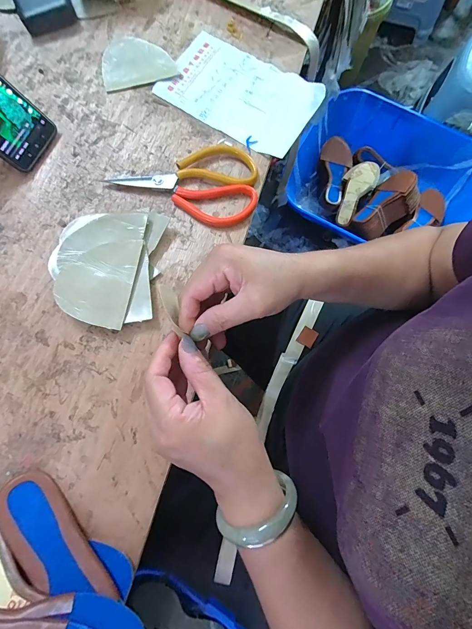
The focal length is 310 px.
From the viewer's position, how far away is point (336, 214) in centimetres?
103.9

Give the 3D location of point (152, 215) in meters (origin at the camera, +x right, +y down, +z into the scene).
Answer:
(-0.100, -0.118, 0.370)

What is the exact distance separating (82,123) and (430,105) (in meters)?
1.324

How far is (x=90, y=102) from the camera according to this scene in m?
0.427

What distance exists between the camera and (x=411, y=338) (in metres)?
0.219

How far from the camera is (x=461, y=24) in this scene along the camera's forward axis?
1.315 m

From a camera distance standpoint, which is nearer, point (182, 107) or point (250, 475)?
point (250, 475)

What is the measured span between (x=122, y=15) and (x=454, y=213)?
1.134m

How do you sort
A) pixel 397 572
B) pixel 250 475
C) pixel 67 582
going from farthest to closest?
pixel 67 582 > pixel 250 475 > pixel 397 572

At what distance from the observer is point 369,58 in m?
1.324

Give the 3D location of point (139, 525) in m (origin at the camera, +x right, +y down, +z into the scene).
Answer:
(-0.099, 0.216, 0.318)

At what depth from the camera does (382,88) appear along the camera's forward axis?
4.251 feet

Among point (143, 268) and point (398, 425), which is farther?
point (143, 268)

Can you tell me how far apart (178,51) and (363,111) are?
2.806 feet

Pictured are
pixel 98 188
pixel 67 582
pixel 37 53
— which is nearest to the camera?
pixel 67 582

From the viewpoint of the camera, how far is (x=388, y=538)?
178 mm

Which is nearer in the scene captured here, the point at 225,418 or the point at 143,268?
the point at 225,418

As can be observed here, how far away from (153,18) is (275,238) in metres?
0.733

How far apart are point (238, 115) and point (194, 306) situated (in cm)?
31.7

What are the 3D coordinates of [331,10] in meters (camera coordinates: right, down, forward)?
(0.168, -0.534, 0.545)

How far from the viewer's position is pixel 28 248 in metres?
0.382

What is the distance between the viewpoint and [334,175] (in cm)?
104.1

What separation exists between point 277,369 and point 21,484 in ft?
1.118
